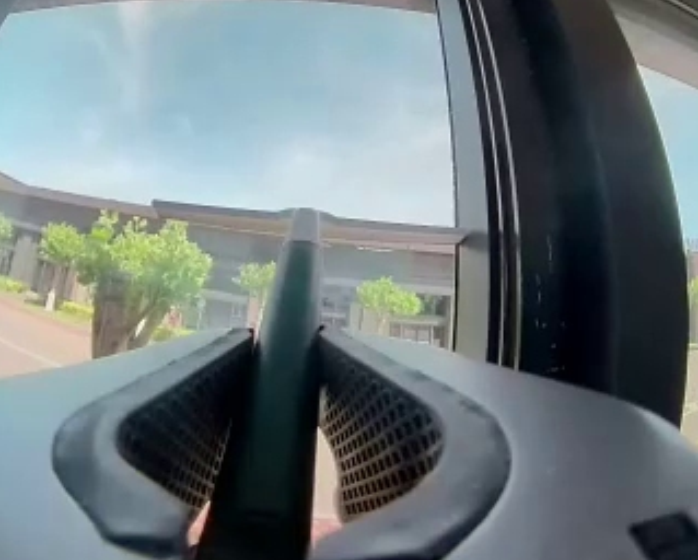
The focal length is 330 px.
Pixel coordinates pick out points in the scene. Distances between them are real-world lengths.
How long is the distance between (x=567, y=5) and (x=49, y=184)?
524 millimetres

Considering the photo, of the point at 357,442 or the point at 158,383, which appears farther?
the point at 357,442

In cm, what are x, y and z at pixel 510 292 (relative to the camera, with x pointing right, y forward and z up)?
(10.3, 21.3, -1.1)

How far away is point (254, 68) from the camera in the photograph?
0.916ft

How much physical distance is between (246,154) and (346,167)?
0.096 meters

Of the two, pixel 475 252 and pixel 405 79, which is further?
pixel 405 79

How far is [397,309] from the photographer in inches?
10.35

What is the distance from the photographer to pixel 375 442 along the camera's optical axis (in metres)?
0.093

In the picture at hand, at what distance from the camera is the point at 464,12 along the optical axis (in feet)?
0.773

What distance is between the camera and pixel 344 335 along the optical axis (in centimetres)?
11.5

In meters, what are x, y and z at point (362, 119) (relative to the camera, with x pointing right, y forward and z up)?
(0.017, 0.290, 0.151)

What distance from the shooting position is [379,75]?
0.960 ft

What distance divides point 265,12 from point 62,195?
1.021ft

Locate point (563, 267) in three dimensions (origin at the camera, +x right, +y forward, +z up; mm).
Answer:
(134, 200, 1)

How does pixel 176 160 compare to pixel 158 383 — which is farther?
pixel 176 160

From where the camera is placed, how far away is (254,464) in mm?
87

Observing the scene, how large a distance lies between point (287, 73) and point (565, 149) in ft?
0.852

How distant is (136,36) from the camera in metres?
0.263

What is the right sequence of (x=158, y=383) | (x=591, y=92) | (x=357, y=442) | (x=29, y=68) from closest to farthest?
(x=158, y=383), (x=357, y=442), (x=591, y=92), (x=29, y=68)

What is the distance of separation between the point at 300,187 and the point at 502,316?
188mm

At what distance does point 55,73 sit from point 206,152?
0.841ft

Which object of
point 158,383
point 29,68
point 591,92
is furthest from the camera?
point 29,68

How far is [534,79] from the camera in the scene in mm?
206
